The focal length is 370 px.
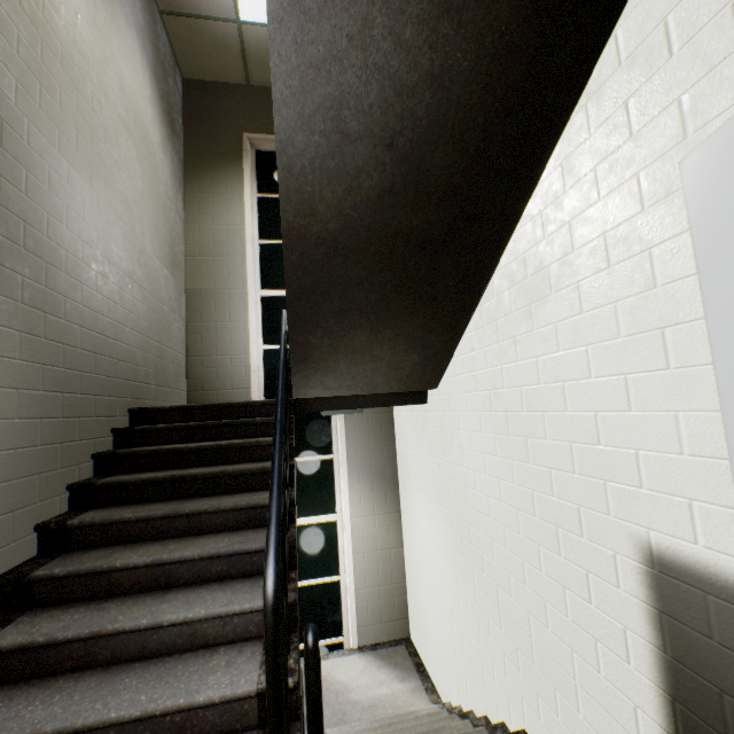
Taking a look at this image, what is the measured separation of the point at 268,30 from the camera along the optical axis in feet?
4.79

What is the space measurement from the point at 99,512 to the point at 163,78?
5.44m

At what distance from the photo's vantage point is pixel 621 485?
5.58 ft

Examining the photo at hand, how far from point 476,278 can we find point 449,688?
4308 mm

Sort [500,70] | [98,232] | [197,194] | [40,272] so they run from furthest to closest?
[197,194], [98,232], [40,272], [500,70]

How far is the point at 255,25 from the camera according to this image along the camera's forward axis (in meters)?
5.04

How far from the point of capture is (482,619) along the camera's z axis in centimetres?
312

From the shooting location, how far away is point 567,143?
1932 millimetres

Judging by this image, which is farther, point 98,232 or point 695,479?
point 98,232

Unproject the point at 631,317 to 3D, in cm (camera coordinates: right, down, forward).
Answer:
(116, -22, 161)

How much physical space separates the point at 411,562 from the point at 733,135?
5491mm

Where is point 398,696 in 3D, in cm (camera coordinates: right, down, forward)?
(37, 383, 427)

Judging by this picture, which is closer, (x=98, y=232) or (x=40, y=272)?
(x=40, y=272)

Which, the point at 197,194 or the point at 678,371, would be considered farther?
the point at 197,194

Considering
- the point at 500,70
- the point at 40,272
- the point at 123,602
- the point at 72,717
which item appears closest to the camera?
the point at 72,717

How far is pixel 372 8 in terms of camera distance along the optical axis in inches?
57.3

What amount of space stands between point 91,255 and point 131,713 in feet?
9.72

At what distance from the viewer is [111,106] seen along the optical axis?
11.0 feet

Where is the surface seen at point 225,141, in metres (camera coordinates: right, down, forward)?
(-2.22, -3.54, 5.76)

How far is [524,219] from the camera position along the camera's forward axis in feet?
7.57

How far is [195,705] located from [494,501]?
2184 mm

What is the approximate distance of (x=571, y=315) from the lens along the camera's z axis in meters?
1.96

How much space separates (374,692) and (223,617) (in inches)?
149
